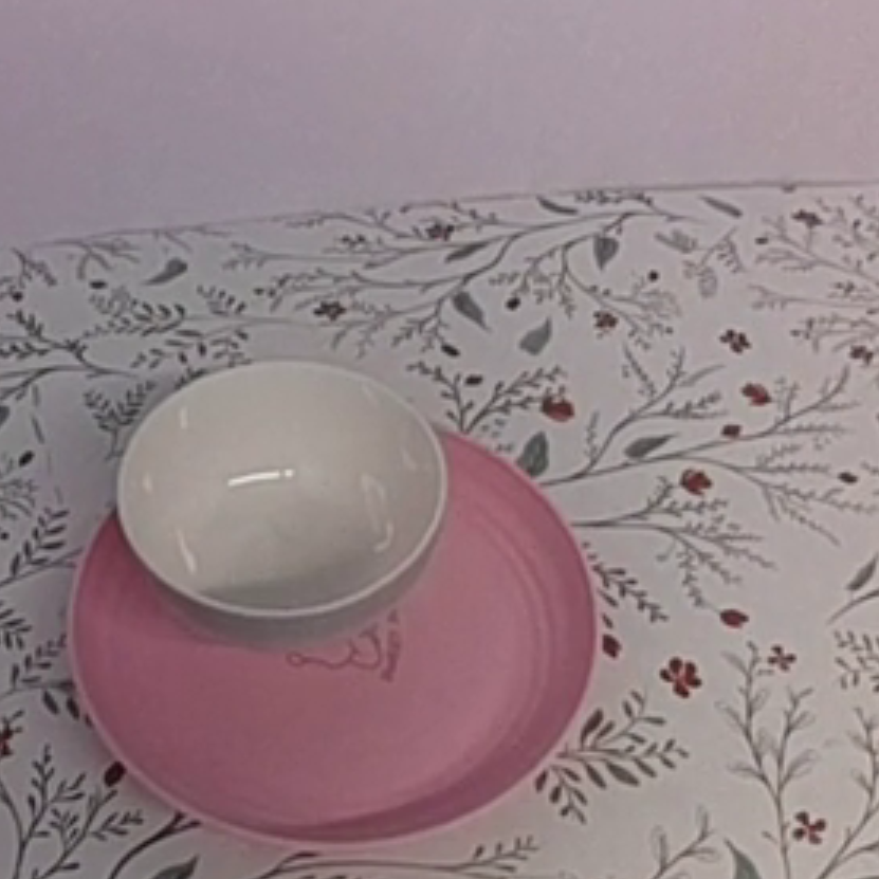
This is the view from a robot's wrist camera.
Query: Was the camera aimed too far left to have the white cup centred?
Result: no
Query: Which way should the camera pan to push the white cup further from the centre of the view, right or left?
Result: right
